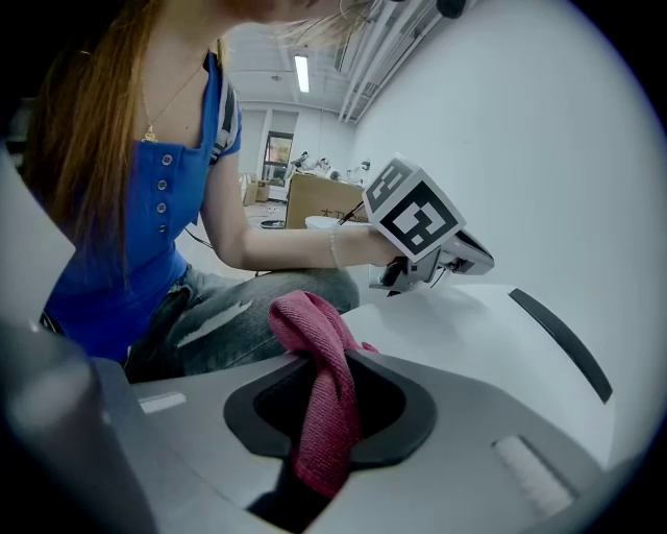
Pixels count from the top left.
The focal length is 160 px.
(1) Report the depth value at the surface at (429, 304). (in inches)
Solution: Somewhere near 8 inches.
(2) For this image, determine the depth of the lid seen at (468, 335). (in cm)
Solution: I'd say 14 centimetres.
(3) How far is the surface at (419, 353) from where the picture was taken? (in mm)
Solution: Its depth is about 126 millimetres.
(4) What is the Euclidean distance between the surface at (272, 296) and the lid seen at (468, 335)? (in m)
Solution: Approximately 0.24 metres.
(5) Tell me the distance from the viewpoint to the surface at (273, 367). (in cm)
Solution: About 7 centimetres from the camera.
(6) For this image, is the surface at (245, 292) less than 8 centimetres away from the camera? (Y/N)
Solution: N
